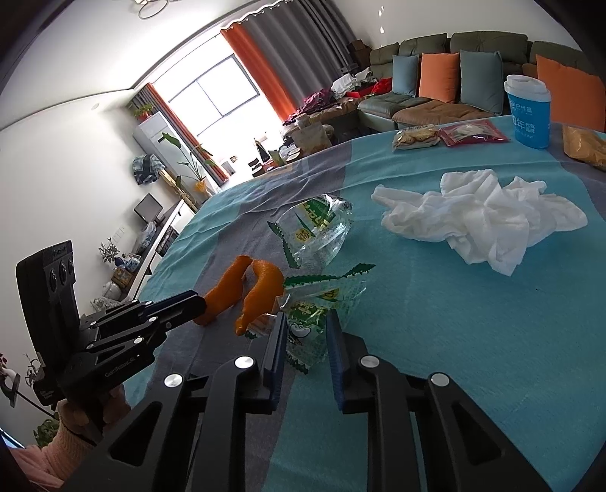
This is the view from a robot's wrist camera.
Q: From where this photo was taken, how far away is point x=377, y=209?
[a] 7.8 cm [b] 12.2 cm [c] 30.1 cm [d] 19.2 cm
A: d
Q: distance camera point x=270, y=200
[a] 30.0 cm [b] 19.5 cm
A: a
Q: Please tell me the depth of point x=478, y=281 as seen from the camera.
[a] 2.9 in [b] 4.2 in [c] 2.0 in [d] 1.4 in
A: b
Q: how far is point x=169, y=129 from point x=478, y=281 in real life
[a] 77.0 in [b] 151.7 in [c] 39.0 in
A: b
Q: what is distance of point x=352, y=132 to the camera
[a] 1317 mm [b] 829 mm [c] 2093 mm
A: c
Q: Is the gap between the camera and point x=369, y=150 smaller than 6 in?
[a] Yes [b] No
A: b
